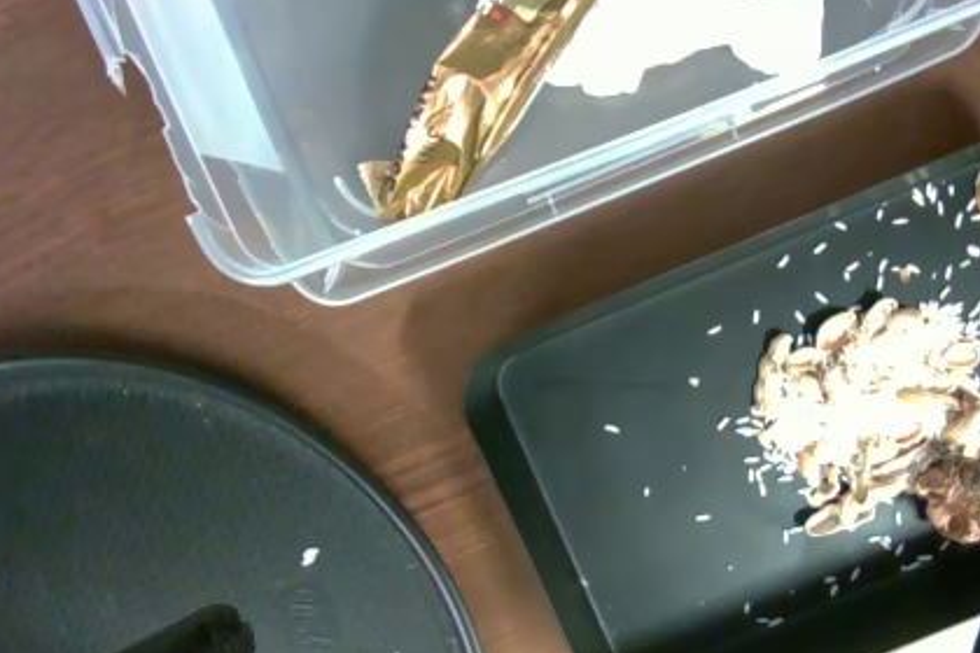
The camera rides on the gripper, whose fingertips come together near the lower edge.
the 3d offset from hand to the gold wrapper in hand frame
Measure in cm. 3.7 to the left, 6.7 up and 23.3 forward
10 centimetres forward along the gripper axis — would that still leave it short of the black rectangular tray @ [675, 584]? Yes.
